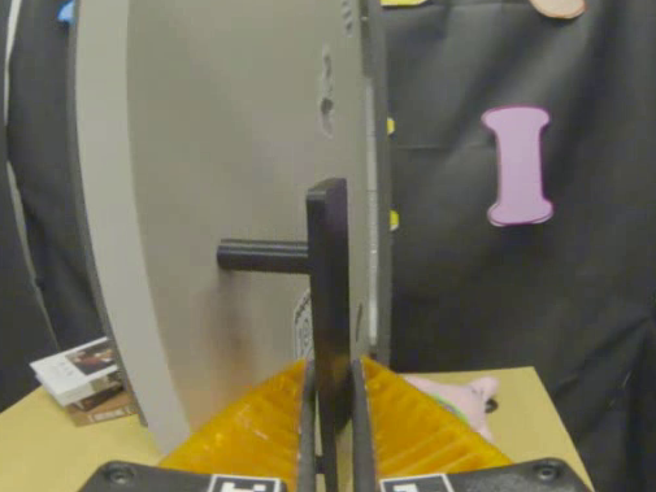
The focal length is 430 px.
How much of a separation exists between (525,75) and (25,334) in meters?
1.61

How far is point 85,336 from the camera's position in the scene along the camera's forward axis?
1151mm

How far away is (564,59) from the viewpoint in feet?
2.56

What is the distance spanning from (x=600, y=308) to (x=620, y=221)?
10.39 inches

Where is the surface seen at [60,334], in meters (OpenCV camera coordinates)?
(-0.868, 0.352, 1.169)

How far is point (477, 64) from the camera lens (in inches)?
32.68

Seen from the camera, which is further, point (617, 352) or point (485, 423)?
point (617, 352)

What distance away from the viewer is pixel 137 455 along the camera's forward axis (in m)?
0.64

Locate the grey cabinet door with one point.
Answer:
(211, 155)

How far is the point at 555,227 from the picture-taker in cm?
90.1

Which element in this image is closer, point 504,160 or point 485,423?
point 485,423

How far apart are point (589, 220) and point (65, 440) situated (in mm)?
1274

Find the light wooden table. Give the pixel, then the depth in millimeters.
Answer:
(29, 466), 542 millimeters

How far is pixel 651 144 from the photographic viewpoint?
786 mm

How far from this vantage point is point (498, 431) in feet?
2.22

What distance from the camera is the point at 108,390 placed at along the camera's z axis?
74.2cm

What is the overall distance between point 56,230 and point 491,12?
1311mm

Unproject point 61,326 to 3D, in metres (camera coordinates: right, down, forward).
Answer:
(-0.849, 0.317, 1.157)

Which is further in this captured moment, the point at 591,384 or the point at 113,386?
the point at 591,384
